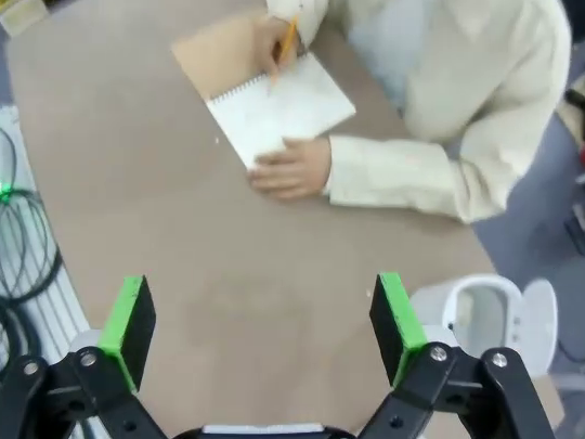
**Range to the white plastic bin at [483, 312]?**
51.6 cm

